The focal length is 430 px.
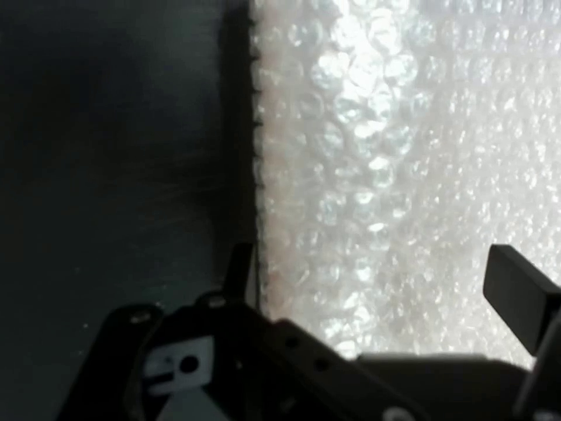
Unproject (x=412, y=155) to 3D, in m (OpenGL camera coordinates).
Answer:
(0.059, 0.025, -0.190)

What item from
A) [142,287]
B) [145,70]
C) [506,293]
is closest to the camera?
[506,293]

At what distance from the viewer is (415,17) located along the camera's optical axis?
0.176 m

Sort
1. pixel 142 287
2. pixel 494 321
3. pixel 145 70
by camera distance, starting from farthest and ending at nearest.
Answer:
pixel 494 321 → pixel 142 287 → pixel 145 70

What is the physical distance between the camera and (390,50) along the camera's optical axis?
17.5cm

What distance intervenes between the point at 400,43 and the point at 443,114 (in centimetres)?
3.7

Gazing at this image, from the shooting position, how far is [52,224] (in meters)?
0.176

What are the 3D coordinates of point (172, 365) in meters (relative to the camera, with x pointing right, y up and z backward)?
(-0.028, -0.041, -0.112)

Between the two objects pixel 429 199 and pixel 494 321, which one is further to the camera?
pixel 494 321

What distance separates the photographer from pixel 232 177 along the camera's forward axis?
18.6 centimetres

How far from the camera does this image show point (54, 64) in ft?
0.521

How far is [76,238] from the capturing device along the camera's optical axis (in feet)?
0.589

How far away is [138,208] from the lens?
181 millimetres

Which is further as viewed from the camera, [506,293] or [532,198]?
[532,198]

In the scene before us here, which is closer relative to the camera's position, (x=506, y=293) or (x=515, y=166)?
(x=506, y=293)

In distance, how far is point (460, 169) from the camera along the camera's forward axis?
199 mm

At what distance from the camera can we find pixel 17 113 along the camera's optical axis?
0.161 m

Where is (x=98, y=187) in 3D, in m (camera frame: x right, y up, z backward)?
(-0.074, 0.009, -0.175)

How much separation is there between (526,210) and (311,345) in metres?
0.175

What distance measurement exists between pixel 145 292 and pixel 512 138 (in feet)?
0.609

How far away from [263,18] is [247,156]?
0.179ft

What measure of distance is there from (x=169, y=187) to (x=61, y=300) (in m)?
0.068
